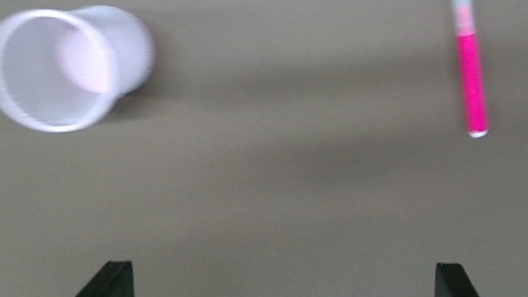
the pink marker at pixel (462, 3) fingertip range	345 mm.
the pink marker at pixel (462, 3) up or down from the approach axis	Up.
